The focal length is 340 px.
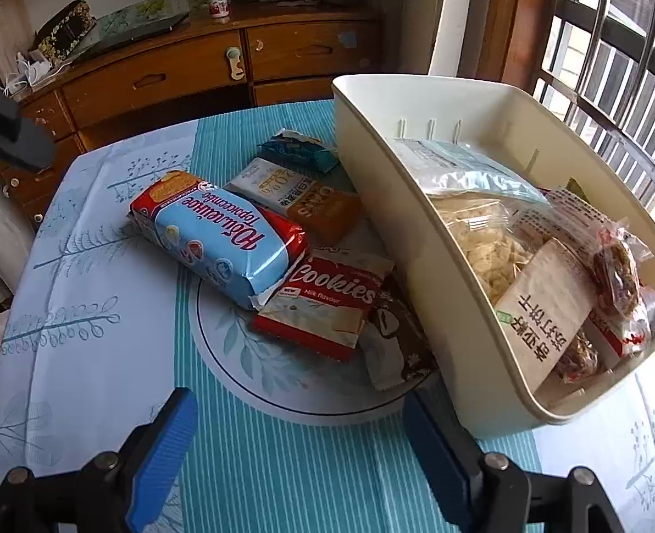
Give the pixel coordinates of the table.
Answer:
(299,500)

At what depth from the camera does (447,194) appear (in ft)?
0.72

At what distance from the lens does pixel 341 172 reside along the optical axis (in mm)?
333

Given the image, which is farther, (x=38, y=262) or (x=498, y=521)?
(x=38, y=262)

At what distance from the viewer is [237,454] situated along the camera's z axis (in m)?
0.17

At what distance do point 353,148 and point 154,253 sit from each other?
196mm

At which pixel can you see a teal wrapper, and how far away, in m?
[299,152], 0.328 m

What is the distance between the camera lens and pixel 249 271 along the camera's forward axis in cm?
20.8

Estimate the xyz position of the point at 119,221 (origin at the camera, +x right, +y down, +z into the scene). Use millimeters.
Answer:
(-210, -51, 294)

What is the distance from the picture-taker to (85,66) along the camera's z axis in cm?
58.3

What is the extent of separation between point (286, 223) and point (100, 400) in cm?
18.7

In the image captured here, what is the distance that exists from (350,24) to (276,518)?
93.1cm

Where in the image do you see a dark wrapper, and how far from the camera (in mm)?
[395, 341], 204 mm

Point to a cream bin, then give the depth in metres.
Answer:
(382, 187), 0.235 metres

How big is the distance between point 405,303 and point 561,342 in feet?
0.37

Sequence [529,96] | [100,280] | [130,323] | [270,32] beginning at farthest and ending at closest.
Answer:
[270,32] > [529,96] > [100,280] > [130,323]

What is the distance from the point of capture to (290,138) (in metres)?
0.33

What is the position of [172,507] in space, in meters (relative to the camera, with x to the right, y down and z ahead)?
(-0.092, 0.143, 0.147)

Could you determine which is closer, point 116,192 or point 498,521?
point 498,521

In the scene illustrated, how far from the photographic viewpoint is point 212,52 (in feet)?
2.19

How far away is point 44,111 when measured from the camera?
1.959ft
